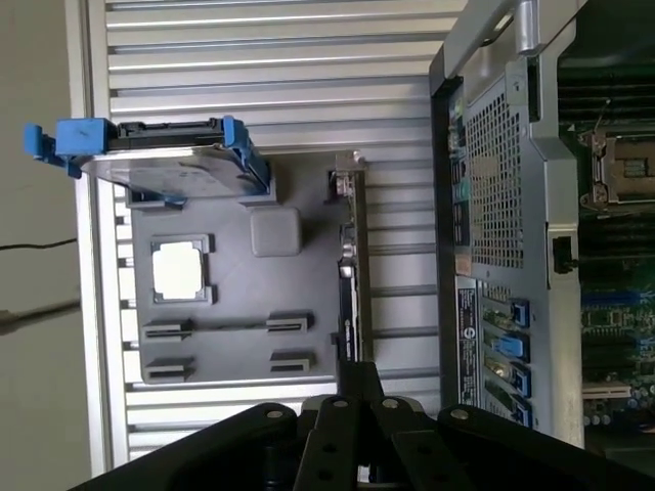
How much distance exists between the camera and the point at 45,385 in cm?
121.1

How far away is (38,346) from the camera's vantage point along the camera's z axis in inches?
47.56

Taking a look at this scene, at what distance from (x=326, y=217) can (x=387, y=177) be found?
6.8 centimetres

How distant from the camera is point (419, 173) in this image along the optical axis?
1.237ft

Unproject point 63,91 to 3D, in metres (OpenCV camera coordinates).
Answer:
(-0.803, -0.481, 1.216)

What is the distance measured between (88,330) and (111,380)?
51 millimetres

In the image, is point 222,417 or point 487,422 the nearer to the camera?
point 487,422

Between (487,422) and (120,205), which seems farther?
(120,205)

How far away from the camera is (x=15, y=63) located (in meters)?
1.21

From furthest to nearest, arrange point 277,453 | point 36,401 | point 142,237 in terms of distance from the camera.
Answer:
point 36,401
point 142,237
point 277,453

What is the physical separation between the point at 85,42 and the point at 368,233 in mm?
321

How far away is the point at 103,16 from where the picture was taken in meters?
0.37

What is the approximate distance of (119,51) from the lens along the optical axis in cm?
37.7

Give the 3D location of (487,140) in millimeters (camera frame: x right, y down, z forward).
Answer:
(110, -76, 279)

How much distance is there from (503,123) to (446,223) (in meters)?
0.12

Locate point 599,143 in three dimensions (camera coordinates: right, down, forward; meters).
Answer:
(0.238, -0.093, 0.351)

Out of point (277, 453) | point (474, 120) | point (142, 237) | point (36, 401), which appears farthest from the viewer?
point (36, 401)

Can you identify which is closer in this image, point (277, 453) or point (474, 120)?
point (277, 453)

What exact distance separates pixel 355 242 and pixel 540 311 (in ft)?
0.42

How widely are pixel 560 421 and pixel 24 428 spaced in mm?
1521

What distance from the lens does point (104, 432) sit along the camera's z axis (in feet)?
1.26

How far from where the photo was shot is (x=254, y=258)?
1.216 ft

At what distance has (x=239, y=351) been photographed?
0.37 metres
